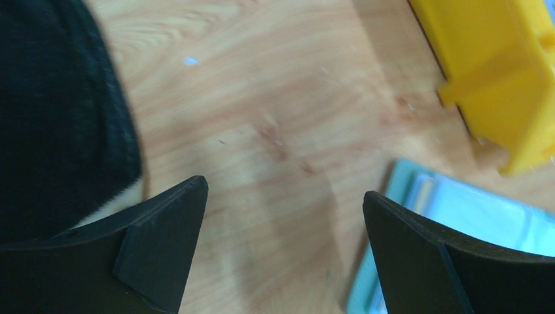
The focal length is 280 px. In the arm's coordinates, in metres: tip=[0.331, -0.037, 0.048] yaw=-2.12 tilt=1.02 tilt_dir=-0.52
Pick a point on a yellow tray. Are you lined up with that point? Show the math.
Yellow tray: at (504, 78)
Spot straight below the gripper: (284, 196)
Error right in the picture ≈ 0.107 m
Error up in the picture ≈ 0.056 m
Picture right, in the arm's axes = (cos(yaw), sin(yaw)) = (cos(-2.12), sin(-2.12)) = (-0.522, -0.853)
Picture up, in the arm's axes = (-sin(yaw), cos(yaw)) = (0.853, -0.522)
Move = error right × picture right + error up × picture up = 0.107 × (-0.522, -0.853) + 0.056 × (0.853, -0.522) = (-0.008, -0.121) m
Goal = tip + move = (0.331, -0.037) + (-0.008, -0.121) = (0.323, -0.158) m
Length of the move = √((-0.008)² + (-0.121)²) = 0.121 m
Lined up (within 0.02 m)? 0.121 ≥ 0.02, so no
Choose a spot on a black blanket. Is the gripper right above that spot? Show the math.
Black blanket: at (52, 98)
Spot straight below the gripper: (284, 196)
Error right in the picture ≈ -0.123 m
Error up in the picture ≈ 0.049 m
Picture right, in the arm's axes = (cos(yaw), sin(yaw)) = (cos(-2.12), sin(-2.12)) = (-0.522, -0.853)
Picture up, in the arm's axes = (-sin(yaw), cos(yaw)) = (0.853, -0.522)
Move = error right × picture right + error up × picture up = -0.123 × (-0.522, -0.853) + 0.049 × (0.853, -0.522) = (0.106, 0.079) m
Goal = tip + move = (0.331, -0.037) + (0.106, 0.079) = (0.437, 0.042) m
Length of the move = √(0.106² + 0.079²) = 0.132 m
Lined up (within 0.02 m)? 0.132 ≥ 0.02, so no
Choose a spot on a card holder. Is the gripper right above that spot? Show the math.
Card holder: at (458, 216)
Spot straight below the gripper: (284, 196)
Error right in the picture ≈ 0.108 m
Error up in the picture ≈ -0.011 m
Picture right, in the arm's axes = (cos(yaw), sin(yaw)) = (cos(-2.12), sin(-2.12)) = (-0.522, -0.853)
Picture up, in the arm's axes = (-sin(yaw), cos(yaw)) = (0.853, -0.522)
Move = error right × picture right + error up × picture up = 0.108 × (-0.522, -0.853) + (-0.011) × (0.853, -0.522) = (-0.066, -0.086) m
Goal = tip + move = (0.331, -0.037) + (-0.066, -0.086) = (0.265, -0.123) m
Length of the move = √((-0.066)² + (-0.086)²) = 0.108 m
Lined up (within 0.02 m)? 0.108 ≥ 0.02, so no
